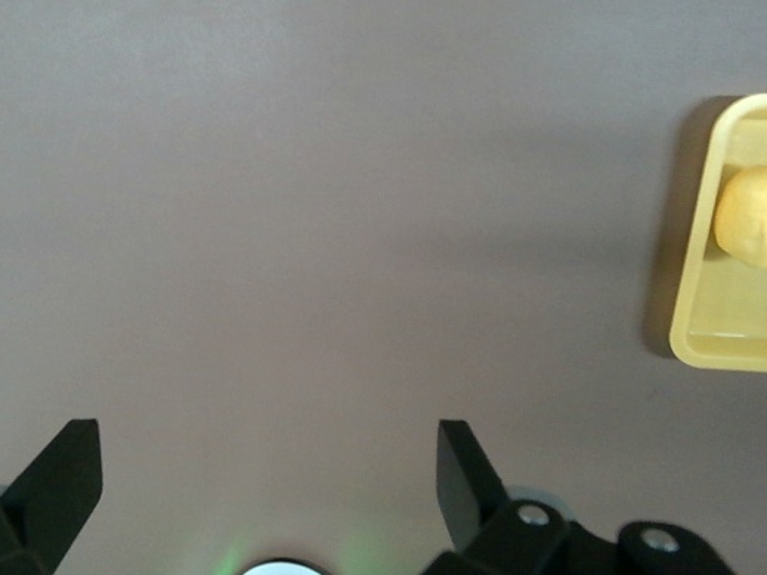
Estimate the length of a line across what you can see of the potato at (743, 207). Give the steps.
Actual size: about 8.2 cm
Edge pixels: (743, 169), (743, 260)
Size in the image = 260 - 169 = 91 px
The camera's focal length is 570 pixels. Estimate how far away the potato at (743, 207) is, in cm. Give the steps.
Distance = focal length * actual size / size in the image = 570 * 8.2 / 91 = 51.4 cm
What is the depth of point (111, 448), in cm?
68.1
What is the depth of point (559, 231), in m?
0.556
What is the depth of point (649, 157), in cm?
52.9
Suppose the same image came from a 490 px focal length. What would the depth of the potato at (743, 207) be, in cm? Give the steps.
Distance = focal length * actual size / size in the image = 490 * 8.2 / 91 = 44.2 cm
